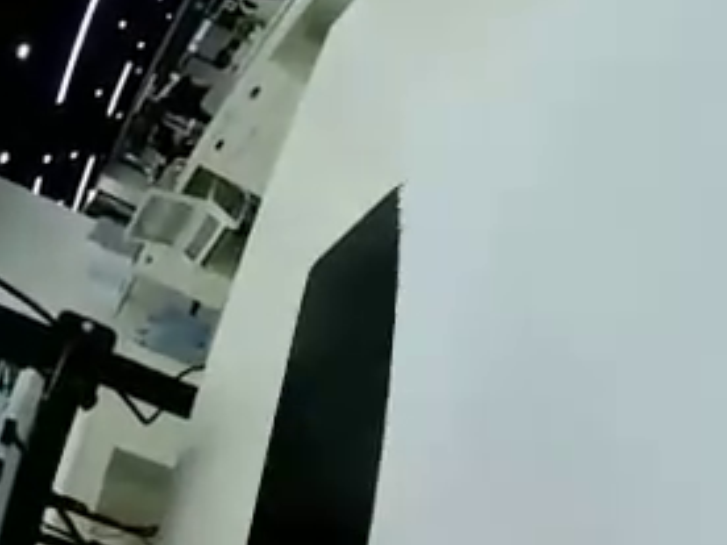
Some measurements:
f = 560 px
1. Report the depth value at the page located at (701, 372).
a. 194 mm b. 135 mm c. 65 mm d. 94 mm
d. 94 mm
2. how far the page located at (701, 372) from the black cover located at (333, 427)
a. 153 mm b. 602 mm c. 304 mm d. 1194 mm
a. 153 mm
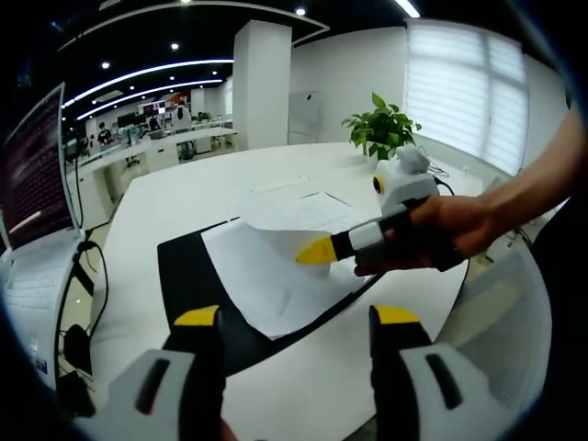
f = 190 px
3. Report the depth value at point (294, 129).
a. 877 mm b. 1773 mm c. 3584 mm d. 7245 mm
c. 3584 mm
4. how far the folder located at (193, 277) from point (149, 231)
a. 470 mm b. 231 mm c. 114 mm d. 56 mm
b. 231 mm
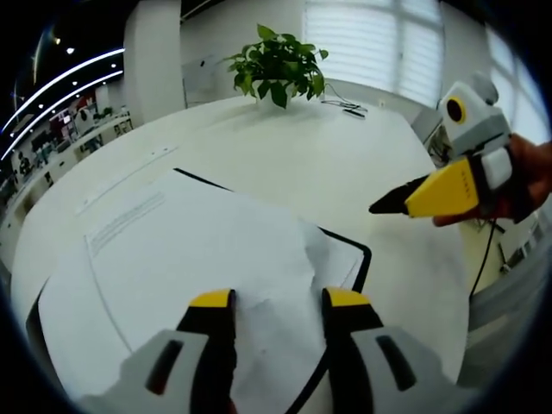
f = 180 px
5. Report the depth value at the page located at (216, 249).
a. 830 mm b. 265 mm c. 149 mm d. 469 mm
c. 149 mm
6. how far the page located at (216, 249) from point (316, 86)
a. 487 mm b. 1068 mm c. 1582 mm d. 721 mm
d. 721 mm
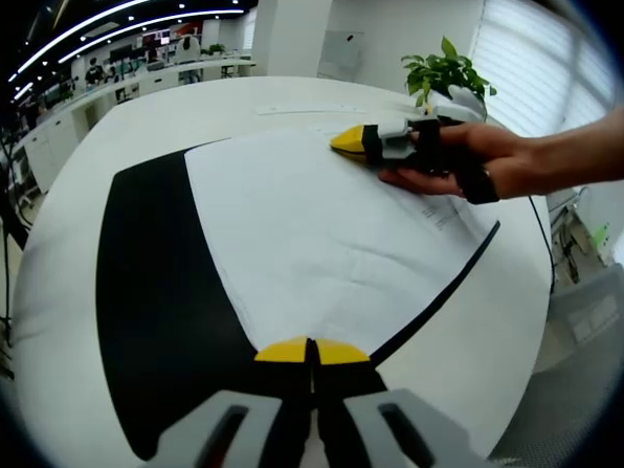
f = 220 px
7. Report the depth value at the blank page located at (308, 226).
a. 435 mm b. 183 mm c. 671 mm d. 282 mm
b. 183 mm
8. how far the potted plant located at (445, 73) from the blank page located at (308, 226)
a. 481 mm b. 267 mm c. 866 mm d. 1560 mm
c. 866 mm
